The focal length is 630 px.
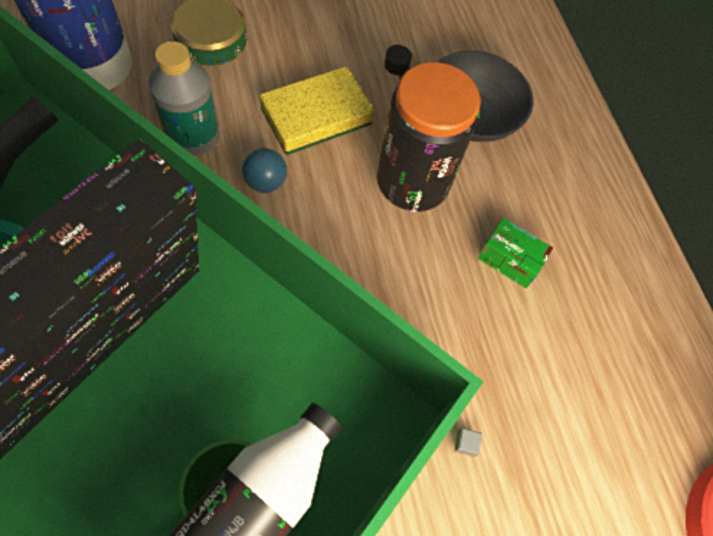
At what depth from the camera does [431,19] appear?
812 millimetres

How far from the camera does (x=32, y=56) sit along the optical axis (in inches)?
24.88

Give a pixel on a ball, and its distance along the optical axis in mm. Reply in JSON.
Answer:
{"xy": [264, 170], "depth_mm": 646}

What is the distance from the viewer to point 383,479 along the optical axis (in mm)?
573

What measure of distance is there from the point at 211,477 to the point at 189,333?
0.134 m

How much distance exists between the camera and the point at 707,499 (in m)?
0.556

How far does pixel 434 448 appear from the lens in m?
0.472

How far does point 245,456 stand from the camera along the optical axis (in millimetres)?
449

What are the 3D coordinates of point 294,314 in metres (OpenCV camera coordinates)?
(-0.061, 0.046, 0.629)

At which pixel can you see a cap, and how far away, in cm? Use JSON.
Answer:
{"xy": [398, 59], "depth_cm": 75.3}

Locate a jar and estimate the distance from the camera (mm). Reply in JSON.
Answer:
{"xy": [427, 134], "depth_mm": 565}

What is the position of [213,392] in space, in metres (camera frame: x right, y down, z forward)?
(-0.131, 0.114, 0.593)

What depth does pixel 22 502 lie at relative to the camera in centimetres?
54.6

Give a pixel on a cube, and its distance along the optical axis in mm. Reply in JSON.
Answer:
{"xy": [468, 443], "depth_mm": 575}

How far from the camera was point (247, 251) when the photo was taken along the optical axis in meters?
0.633

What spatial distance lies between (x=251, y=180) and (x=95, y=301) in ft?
0.784

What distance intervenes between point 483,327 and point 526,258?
84 mm

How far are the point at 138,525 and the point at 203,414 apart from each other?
10.0 centimetres
